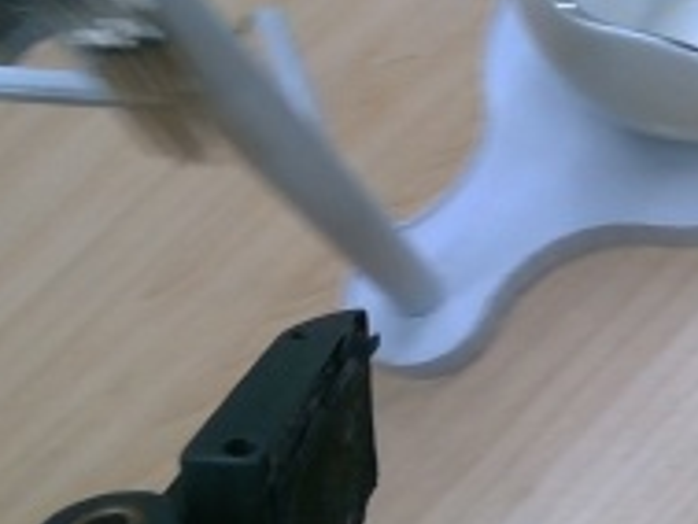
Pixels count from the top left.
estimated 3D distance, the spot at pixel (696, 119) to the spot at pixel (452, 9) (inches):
6.5
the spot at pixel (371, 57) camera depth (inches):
14.6
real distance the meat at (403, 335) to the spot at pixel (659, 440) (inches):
Not in the image.
